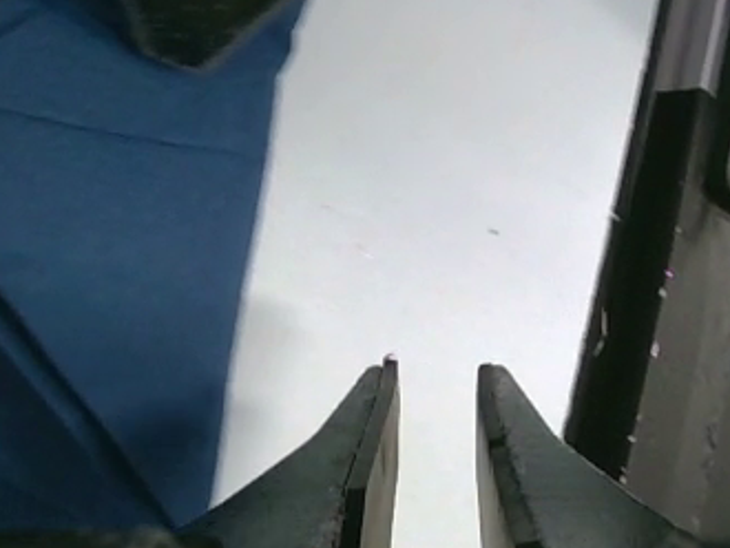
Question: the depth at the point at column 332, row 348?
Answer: 19.3 cm, roughly.

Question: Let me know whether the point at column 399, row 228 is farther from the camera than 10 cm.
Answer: yes

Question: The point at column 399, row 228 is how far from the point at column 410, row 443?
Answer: ~5.3 cm

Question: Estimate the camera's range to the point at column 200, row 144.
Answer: I'd say 16.5 cm.

